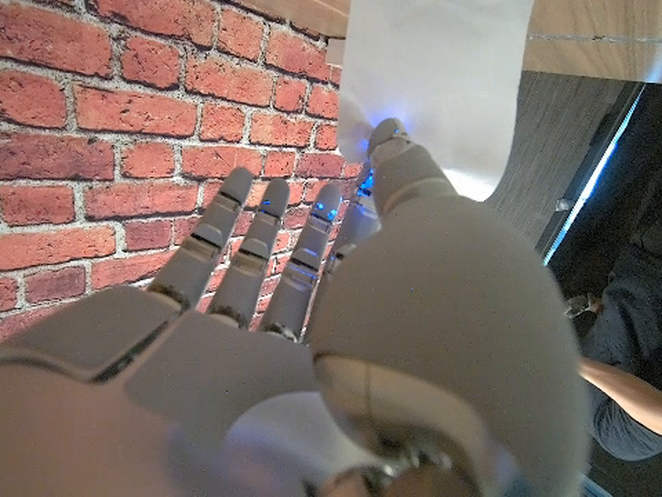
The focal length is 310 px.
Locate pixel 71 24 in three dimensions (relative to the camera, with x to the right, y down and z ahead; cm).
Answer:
(-32.8, -26.1, 36.3)

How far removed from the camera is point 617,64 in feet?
1.415

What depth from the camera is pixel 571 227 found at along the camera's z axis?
1.580m

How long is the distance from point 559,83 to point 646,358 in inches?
44.59

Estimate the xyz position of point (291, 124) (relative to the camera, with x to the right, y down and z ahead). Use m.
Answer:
(-0.090, -0.252, 0.683)

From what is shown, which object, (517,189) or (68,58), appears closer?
(68,58)

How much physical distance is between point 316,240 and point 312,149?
66.0 centimetres

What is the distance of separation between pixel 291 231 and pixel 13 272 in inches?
22.19

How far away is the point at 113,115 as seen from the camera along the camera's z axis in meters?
0.434

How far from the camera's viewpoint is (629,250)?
1112 millimetres

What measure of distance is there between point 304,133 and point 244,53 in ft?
0.696

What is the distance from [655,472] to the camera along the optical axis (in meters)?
1.457

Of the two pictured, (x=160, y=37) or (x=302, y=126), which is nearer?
(x=160, y=37)

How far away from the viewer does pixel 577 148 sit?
1556 millimetres

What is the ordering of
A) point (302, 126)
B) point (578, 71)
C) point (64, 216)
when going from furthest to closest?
point (302, 126)
point (578, 71)
point (64, 216)

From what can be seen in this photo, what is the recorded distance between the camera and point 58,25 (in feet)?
1.168

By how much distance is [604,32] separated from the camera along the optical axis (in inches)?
13.17

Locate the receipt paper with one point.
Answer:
(440,69)
